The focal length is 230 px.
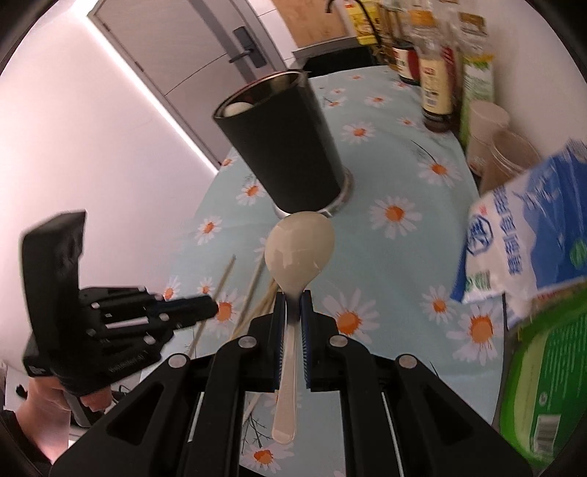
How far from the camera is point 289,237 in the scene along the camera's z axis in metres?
0.127

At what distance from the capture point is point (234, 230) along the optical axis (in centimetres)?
34.0

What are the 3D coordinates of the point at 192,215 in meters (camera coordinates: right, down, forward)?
(-0.778, -0.221, 1.656)

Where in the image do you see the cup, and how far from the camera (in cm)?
(282, 146), 20.0 cm

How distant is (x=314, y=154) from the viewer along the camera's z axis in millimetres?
218

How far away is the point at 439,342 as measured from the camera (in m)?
0.157

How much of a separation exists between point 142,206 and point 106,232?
1.058 ft

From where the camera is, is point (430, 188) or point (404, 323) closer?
point (404, 323)

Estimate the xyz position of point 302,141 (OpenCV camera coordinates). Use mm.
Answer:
(11, -99, 202)

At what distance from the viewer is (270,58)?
900mm

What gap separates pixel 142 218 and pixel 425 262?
5.130 ft

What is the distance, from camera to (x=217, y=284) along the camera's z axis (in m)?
0.299

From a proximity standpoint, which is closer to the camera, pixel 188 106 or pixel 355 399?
pixel 355 399

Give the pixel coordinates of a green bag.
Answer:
(550,375)

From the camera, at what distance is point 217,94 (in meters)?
1.154

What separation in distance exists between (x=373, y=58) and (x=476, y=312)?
109.3 centimetres

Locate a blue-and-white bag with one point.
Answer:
(520, 235)

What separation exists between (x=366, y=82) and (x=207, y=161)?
1577 mm

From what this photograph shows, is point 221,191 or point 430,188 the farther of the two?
point 221,191

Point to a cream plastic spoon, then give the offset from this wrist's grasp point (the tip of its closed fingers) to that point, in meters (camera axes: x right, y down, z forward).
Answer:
(299, 248), offset (0.003, -0.033, -0.004)

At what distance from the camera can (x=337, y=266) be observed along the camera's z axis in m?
0.242
